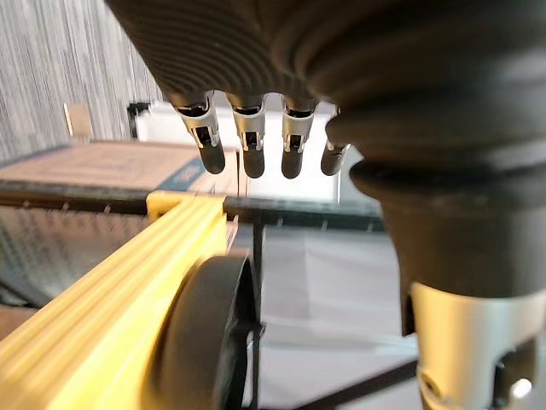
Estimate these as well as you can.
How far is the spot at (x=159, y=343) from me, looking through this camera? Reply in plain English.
6.4 inches or so.

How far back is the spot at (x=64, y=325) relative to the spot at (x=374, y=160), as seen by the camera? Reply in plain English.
About 2.0 inches.

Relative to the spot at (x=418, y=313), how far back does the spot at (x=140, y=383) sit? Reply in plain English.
The spot at (x=140, y=383) is farther by 2.9 inches.

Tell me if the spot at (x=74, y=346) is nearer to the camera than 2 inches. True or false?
false

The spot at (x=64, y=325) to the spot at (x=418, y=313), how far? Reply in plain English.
Straight line: 5.6 inches.

